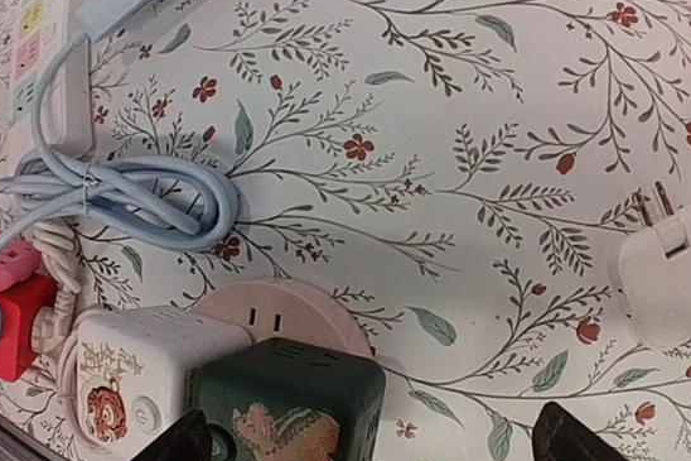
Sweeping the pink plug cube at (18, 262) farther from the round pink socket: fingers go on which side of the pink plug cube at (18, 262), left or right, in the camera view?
right
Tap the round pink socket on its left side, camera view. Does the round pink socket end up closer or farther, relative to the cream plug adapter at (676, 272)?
closer
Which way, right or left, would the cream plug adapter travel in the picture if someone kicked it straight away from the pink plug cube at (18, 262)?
right
